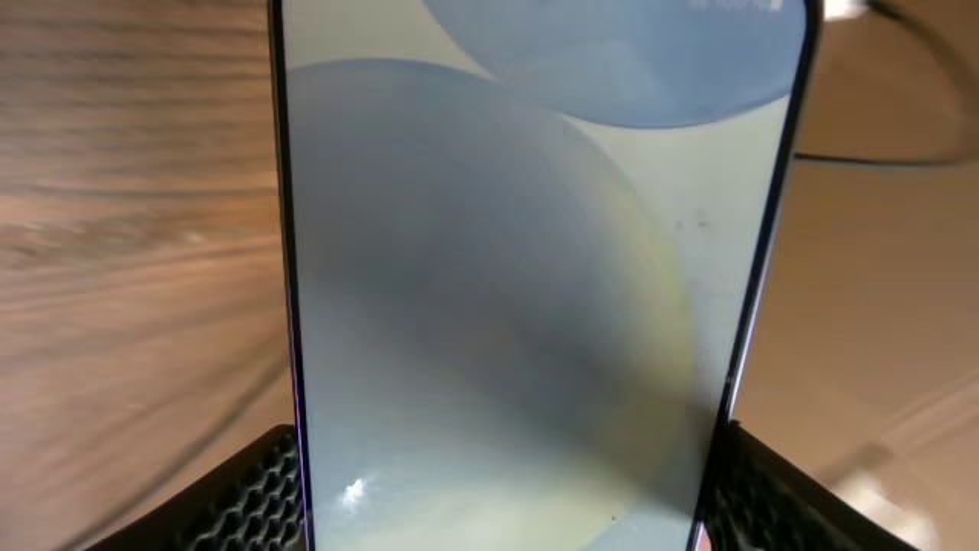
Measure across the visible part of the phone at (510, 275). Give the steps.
Real span ≈ 7.4 cm
Edges: (286, 275), (762, 275)
Span in pixels = 762 - 286 = 476 px
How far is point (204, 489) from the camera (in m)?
0.069
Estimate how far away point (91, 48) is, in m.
0.122
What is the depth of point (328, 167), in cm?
7.0
